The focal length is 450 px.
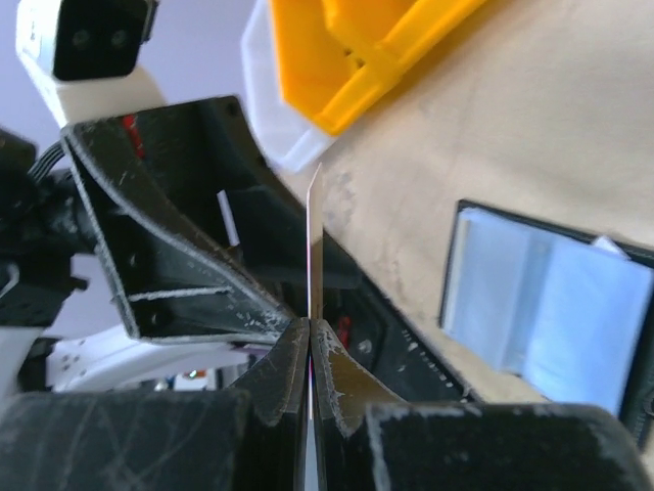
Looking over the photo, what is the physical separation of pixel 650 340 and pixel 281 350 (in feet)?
0.644

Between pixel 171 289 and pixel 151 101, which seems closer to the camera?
pixel 171 289

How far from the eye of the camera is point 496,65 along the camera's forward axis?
0.294m

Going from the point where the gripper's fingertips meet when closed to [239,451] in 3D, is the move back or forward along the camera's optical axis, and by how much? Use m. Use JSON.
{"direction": "back", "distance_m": 0.115}

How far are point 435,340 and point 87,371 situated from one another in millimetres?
344

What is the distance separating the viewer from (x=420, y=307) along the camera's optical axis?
390 mm

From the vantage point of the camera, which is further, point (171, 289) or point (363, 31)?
point (363, 31)

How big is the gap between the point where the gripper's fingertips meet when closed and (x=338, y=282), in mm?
72

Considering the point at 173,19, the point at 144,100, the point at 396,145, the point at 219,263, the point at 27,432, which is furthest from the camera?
the point at 173,19

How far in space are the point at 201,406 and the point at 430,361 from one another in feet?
1.211

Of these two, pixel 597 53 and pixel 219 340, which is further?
pixel 597 53

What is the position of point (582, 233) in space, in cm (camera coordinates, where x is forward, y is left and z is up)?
(24.5, -14.0, 0.6)

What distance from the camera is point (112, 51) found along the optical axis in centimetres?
19.8

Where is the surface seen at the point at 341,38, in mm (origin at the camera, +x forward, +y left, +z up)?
(335, -11, 155)

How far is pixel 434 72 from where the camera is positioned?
0.350 meters

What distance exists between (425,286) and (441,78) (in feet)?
0.550

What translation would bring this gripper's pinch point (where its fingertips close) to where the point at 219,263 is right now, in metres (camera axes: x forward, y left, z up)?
(0.031, 0.038, 0.021)

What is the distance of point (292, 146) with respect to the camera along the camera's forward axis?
53.8 cm

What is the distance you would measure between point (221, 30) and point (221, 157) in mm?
451

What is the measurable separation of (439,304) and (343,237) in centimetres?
18.0

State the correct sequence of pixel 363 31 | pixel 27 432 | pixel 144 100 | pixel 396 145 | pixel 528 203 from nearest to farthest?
pixel 27 432 → pixel 144 100 → pixel 528 203 → pixel 363 31 → pixel 396 145

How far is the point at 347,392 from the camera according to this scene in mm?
80

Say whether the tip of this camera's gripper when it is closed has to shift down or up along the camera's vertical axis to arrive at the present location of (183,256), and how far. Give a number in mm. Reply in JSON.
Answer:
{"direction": "up", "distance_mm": 24}

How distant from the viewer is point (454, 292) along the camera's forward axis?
330 millimetres

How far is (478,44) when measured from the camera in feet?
1.005

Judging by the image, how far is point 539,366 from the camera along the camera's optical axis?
0.268 meters

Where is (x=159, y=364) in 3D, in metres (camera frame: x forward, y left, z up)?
(0.453, 0.174, -0.124)
